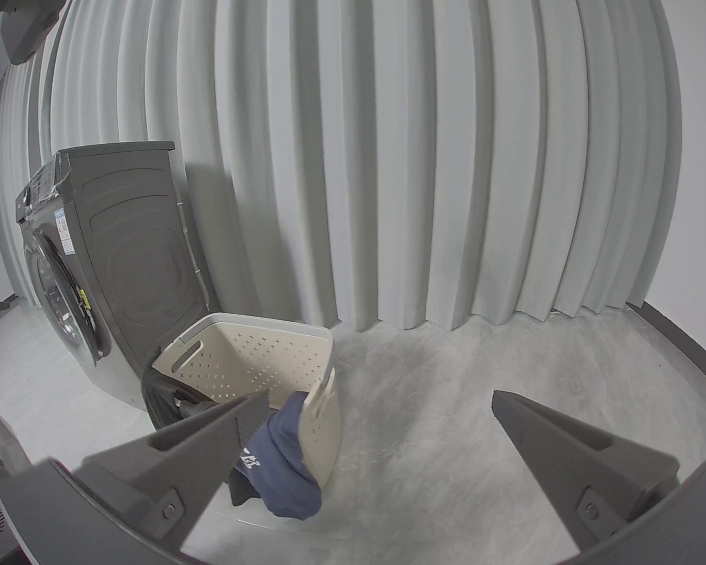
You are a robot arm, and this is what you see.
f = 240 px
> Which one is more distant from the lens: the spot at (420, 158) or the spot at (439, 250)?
the spot at (439, 250)
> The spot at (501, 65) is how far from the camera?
approximately 54.9 cm
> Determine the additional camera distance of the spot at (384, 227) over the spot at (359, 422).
approximately 21.5 cm
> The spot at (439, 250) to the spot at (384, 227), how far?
approximately 22.9 cm
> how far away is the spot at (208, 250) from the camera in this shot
approximately 92.2 cm
